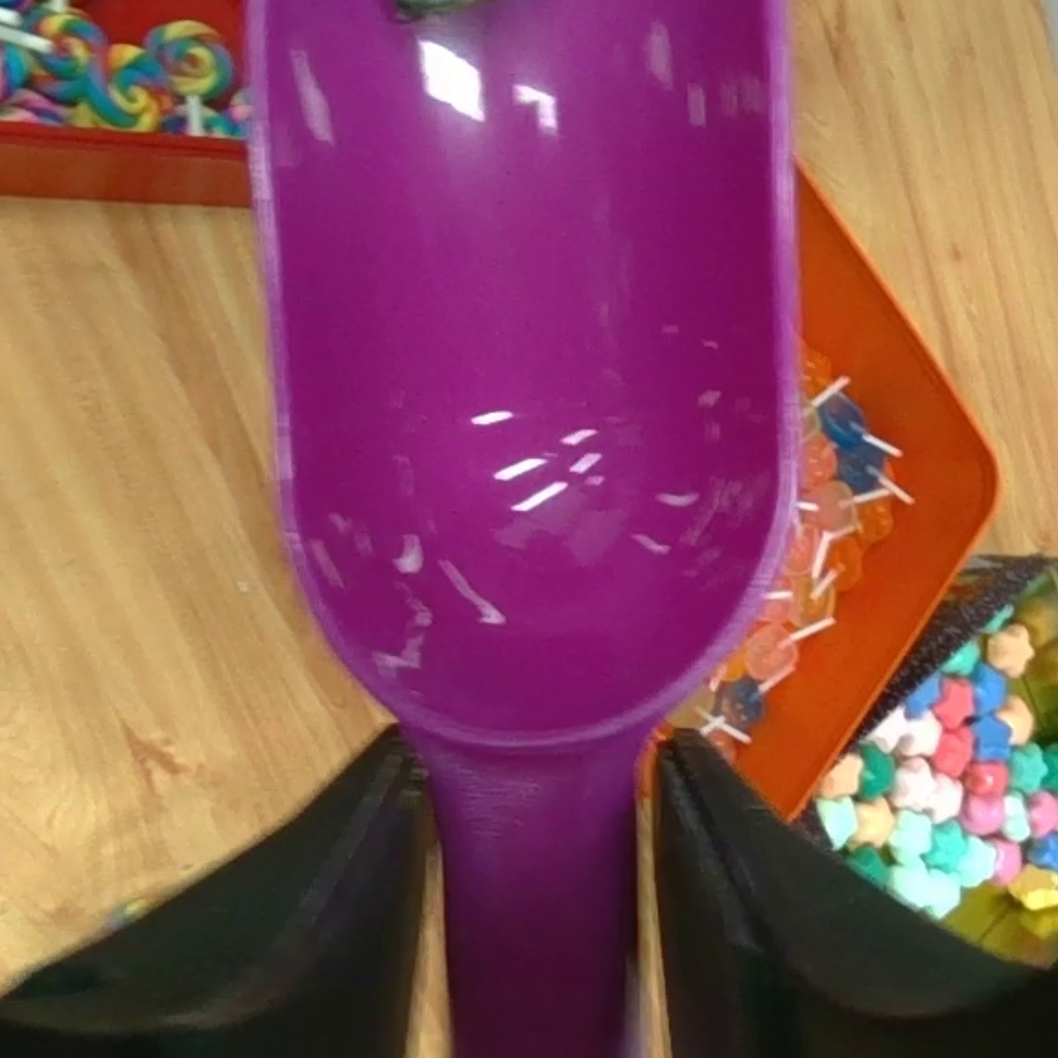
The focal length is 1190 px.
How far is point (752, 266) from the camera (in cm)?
12.8
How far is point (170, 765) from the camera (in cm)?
37.2
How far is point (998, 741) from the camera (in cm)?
53.9
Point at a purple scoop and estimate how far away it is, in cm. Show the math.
Pixel: (526, 373)
Edge pixels: (318, 621), (757, 615)
Size in the image = sqrt((757 - 318)^2 + (621 - 615)^2) = 439 px
Physical size ≈ 4.7 cm
Depth = focal length * physical size / size in the image = 1190 * 4.7 / 439 = 12.7 cm
